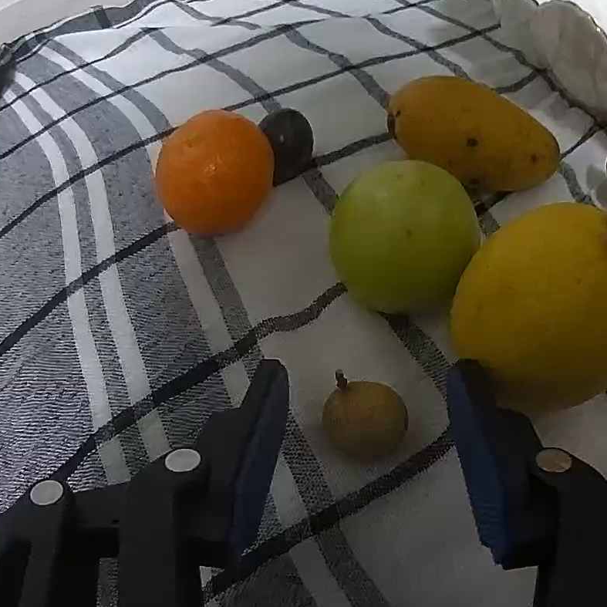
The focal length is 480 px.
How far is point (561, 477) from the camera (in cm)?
7.0
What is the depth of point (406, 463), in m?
0.127
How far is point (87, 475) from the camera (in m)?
0.115
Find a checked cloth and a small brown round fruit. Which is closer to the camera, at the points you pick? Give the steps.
Checked cloth: pixel (62, 334), depth ≈ 14.6 cm
Small brown round fruit: pixel (365, 414), depth ≈ 12.0 cm
Compare the depths: 12.0 < 14.6
Answer: small brown round fruit
